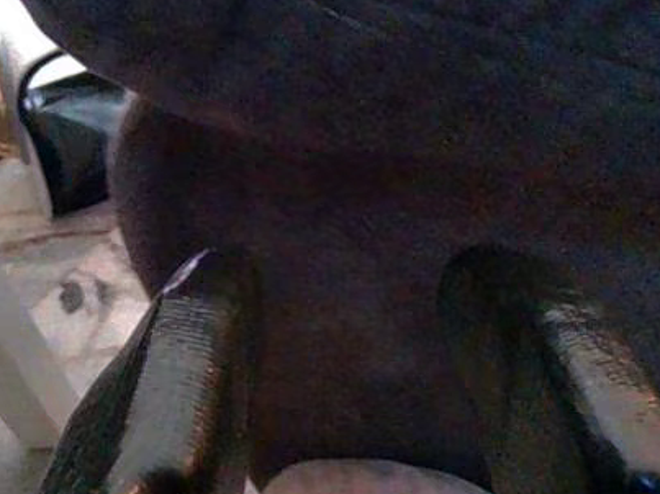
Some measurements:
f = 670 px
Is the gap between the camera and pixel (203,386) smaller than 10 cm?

yes

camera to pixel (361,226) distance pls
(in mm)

Maybe 195 mm.

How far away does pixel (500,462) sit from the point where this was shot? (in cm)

Close to 8.4 cm.

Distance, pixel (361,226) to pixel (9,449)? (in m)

About 0.594 m, straight-line.

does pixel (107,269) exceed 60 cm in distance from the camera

yes

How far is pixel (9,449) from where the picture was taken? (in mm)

The depth is 646 mm.

